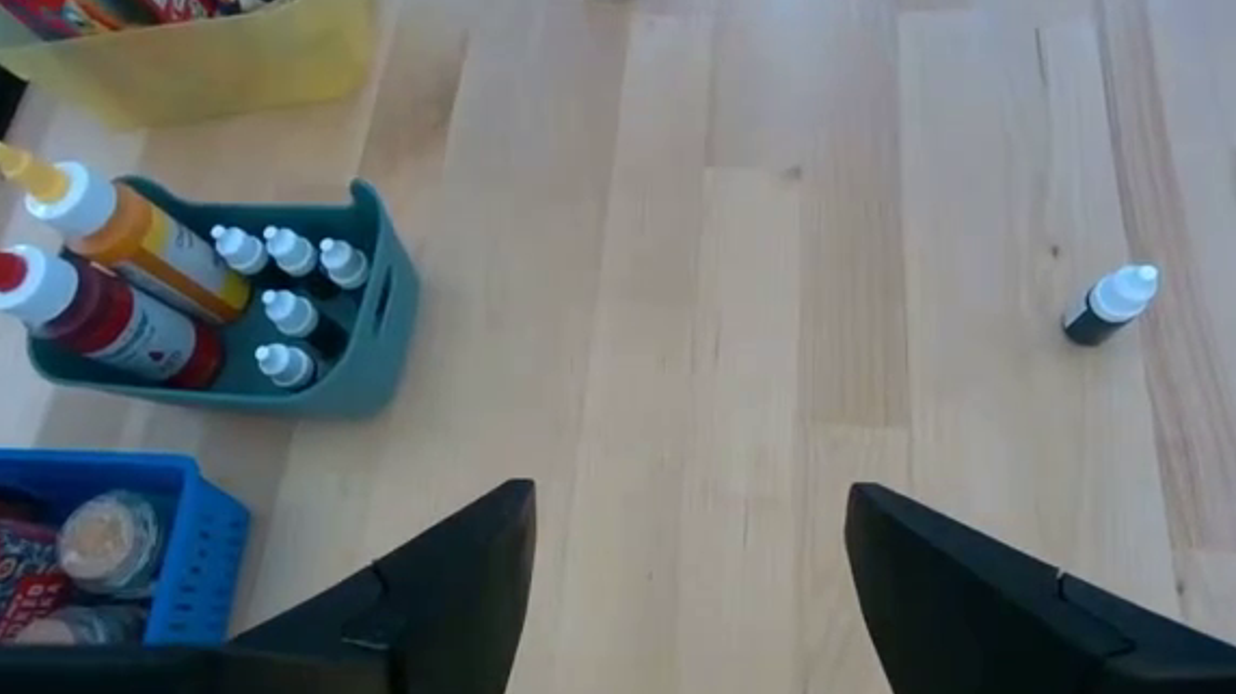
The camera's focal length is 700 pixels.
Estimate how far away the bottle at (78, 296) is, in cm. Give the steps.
Physical size ~ 3.4 cm
Endpoints: (60, 344), (91, 265)
Size in pixels = sqrt((91 - 60)**2 + (344 - 265)**2) = 85 px
Distance from the camera = focal length * physical size / size in pixels = 700 * 3.4 / 85 = 28.0 cm
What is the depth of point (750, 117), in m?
0.354
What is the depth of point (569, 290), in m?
0.337
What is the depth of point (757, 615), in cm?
27.8
